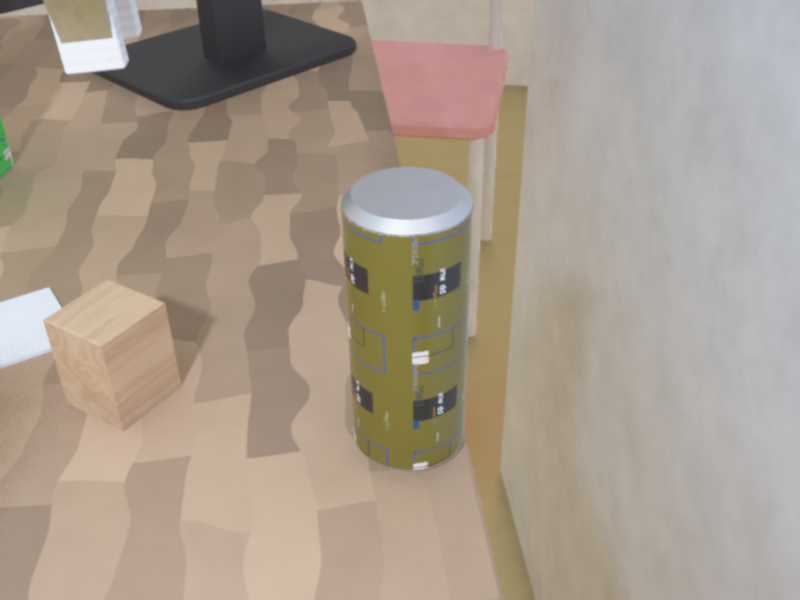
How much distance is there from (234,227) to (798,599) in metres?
0.423

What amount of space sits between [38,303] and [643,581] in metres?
0.578

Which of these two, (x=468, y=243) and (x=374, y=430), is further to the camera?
(x=374, y=430)

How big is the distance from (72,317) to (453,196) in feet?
0.651

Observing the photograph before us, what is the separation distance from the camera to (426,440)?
1.315ft

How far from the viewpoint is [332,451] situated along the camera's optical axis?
42.7 centimetres

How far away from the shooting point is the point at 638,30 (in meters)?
0.728

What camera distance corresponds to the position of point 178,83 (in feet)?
2.602

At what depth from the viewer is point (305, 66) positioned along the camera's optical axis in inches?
32.92

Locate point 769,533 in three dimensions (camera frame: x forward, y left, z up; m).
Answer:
(0.564, -0.233, -0.147)

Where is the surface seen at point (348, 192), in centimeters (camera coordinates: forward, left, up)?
(36.0, 2.1, 4.3)

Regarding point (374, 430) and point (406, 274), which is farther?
point (374, 430)

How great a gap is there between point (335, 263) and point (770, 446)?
294mm

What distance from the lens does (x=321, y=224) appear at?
60.5 cm

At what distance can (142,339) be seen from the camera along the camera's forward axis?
0.431 meters

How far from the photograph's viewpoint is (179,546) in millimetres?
381

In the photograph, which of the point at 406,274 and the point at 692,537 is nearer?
the point at 406,274
